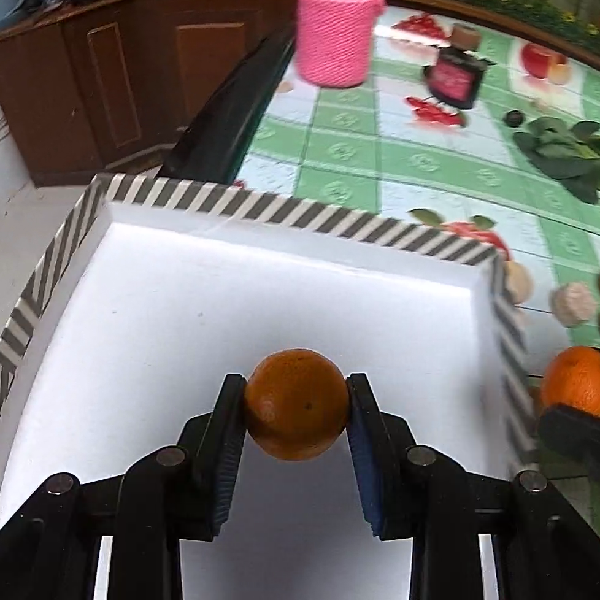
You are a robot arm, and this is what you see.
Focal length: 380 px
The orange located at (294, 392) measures 29 mm across.
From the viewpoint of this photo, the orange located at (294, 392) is 99 mm away.
